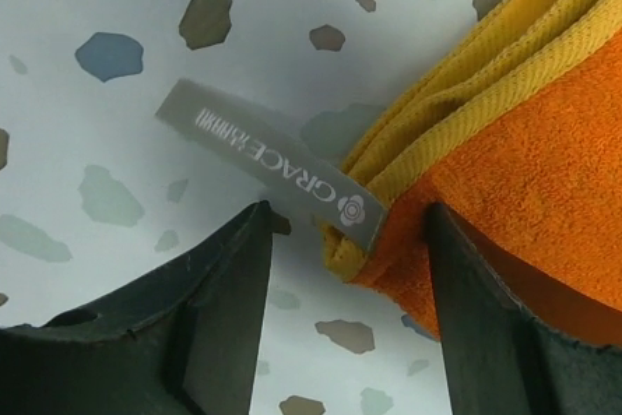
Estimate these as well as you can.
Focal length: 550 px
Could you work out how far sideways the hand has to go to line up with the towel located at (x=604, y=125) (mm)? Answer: 64 millimeters right.
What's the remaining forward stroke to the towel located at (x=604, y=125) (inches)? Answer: 0.4 inches.
